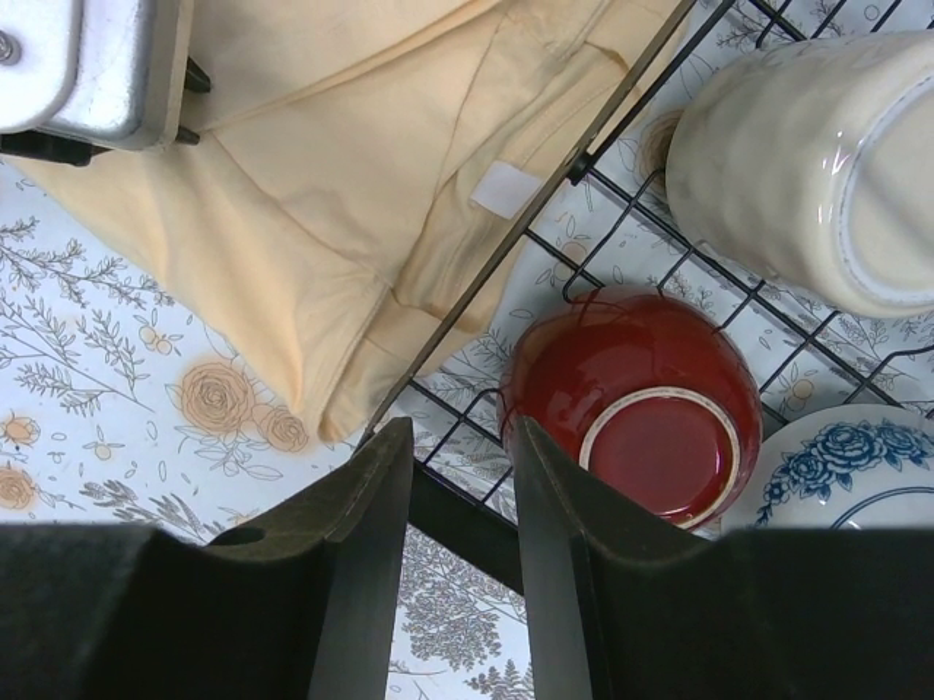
Do I correct left or right to get aligned with the cream cup?
right
how far left or right do the fingers have to go to be in line with the t-shirt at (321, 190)
I need it in cm. Positive means right.
-6.7
What direction, left or right, puts the gripper in line with the blue-flowered plate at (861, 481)?
right
Is the robot's tool lined up with the upturned red bowl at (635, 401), allowing 3cm of error? (yes/no)
No.
What's the distance from the claw tips to the white label, in cm?
14.8
Figure out whether the rack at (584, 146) lies left or right of the hand.
right
Moving forward 3cm along where it's aimed, does the hand stay short of the upturned red bowl? (yes/no)
Yes.
